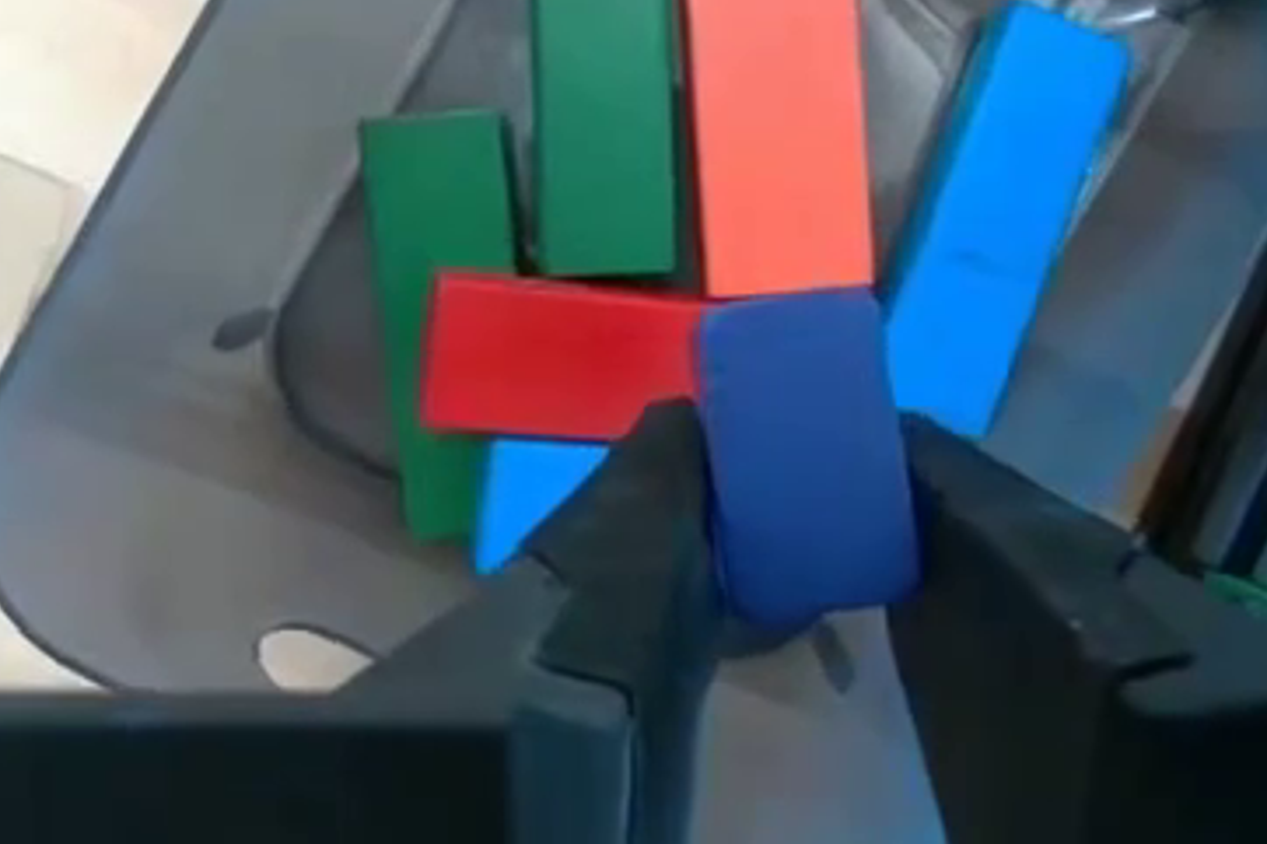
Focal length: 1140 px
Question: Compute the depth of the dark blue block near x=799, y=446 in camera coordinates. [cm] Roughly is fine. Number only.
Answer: 9

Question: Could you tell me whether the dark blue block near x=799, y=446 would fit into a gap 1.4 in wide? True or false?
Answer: true

